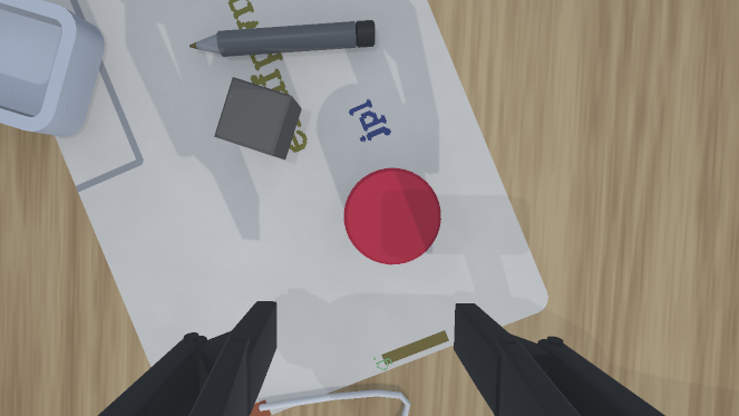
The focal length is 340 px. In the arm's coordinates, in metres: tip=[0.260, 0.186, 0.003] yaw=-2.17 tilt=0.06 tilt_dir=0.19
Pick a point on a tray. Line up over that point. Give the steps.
Tray: at (17, 58)
Where the gripper would land: (364, 300)
Offset right in the picture ≈ -0.189 m
Offset up in the picture ≈ 0.129 m
Picture right, in the arm's axes = (cos(yaw), sin(yaw)) = (cos(-2.17), sin(-2.17)) = (-0.564, -0.826)
Picture up, in the arm's axes = (-sin(yaw), cos(yaw)) = (0.826, -0.564)
Move = offset right × picture right + offset up × picture up = -0.189 × (-0.564, -0.826) + 0.129 × (0.826, -0.564) = (0.213, 0.083) m
Target = tip + move = (0.260, 0.186) + (0.213, 0.083) = (0.473, 0.269) m
Distance to move = √(0.213² + 0.083²) = 0.229 m
Already lined up (within 0.02 m)? 0.229 ≥ 0.02, so no
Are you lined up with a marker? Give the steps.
Marker: at (290, 38)
Where the gripper would land: (364, 300)
Offset right in the picture ≈ -0.039 m
Offset up in the picture ≈ 0.135 m
Picture right, in the arm's axes = (cos(yaw), sin(yaw)) = (cos(-2.17), sin(-2.17)) = (-0.564, -0.826)
Picture up, in the arm's axes = (-sin(yaw), cos(yaw)) = (0.826, -0.564)
Move = offset right × picture right + offset up × picture up = -0.039 × (-0.564, -0.826) + 0.135 × (0.826, -0.564) = (0.134, -0.044) m
Target = tip + move = (0.260, 0.186) + (0.134, -0.044) = (0.394, 0.142) m
Distance to move = √(0.134² + (-0.044)²) = 0.141 m
Lined up (within 0.02 m)? 0.141 ≥ 0.02, so no
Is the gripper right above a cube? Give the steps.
Cube: at (259, 118)
Where the gripper would land: (364, 300)
Offset right in the picture ≈ -0.049 m
Offset up in the picture ≈ 0.091 m
Picture right, in the arm's axes = (cos(yaw), sin(yaw)) = (cos(-2.17), sin(-2.17)) = (-0.564, -0.826)
Picture up, in the arm's axes = (-sin(yaw), cos(yaw)) = (0.826, -0.564)
Move = offset right × picture right + offset up × picture up = -0.049 × (-0.564, -0.826) + 0.091 × (0.826, -0.564) = (0.103, -0.011) m
Target = tip + move = (0.260, 0.186) + (0.103, -0.011) = (0.363, 0.175) m
Distance to move = √(0.103² + (-0.011)²) = 0.104 m
Lined up (within 0.02 m)? 0.104 ≥ 0.02, so no
